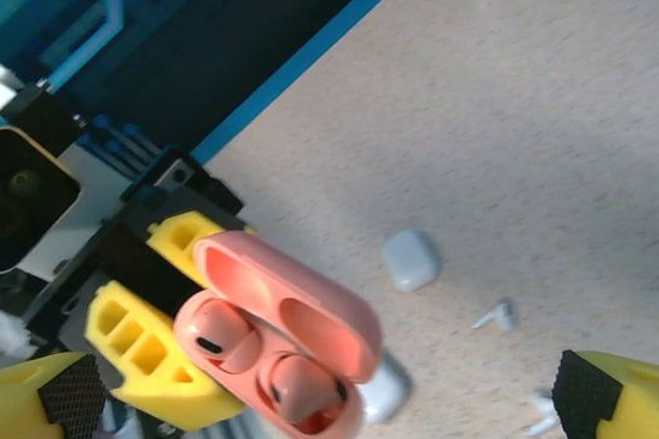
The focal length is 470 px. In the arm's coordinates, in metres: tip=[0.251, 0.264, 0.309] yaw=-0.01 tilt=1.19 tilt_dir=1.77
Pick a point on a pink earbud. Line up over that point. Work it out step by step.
Pink earbud: pixel (303, 389)
Going straight down, the gripper lands: below the picture
Gap right in the picture ~ -0.015 m
Gap up in the picture ~ 0.004 m
Picture right, in the arm's axes = (cos(yaw), sin(yaw)) = (cos(-0.01), sin(-0.01)) = (1.000, -0.010)
Picture up, in the arm's axes = (-sin(yaw), cos(yaw)) = (0.010, 1.000)
Move = gap right * picture right + gap up * picture up = -0.015 * (1.000, -0.010) + 0.004 * (0.010, 1.000) = (-0.015, 0.004) m
Goal = tip + move = (0.251, 0.264) + (-0.015, 0.004) = (0.236, 0.268) m
Distance to move = sqrt((-0.015)**2 + 0.004**2) = 0.016 m
Lined up to begin with (within 0.02 m)? 0.016 < 0.02, so yes
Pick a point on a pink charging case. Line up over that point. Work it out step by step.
Pink charging case: pixel (303, 313)
Going straight down, the gripper lands: below the picture
Gap right in the picture ~ -0.014 m
Gap up in the picture ~ 0.022 m
Picture right, in the arm's axes = (cos(yaw), sin(yaw)) = (cos(-0.01), sin(-0.01)) = (1.000, -0.010)
Picture up, in the arm's axes = (-sin(yaw), cos(yaw)) = (0.010, 1.000)
Move = gap right * picture right + gap up * picture up = -0.014 * (1.000, -0.010) + 0.022 * (0.010, 1.000) = (-0.014, 0.022) m
Goal = tip + move = (0.251, 0.264) + (-0.014, 0.022) = (0.237, 0.286) m
Distance to move = sqrt((-0.014)**2 + 0.022**2) = 0.026 m
Lined up to begin with (within 0.02 m)? 0.026 >= 0.02, so no
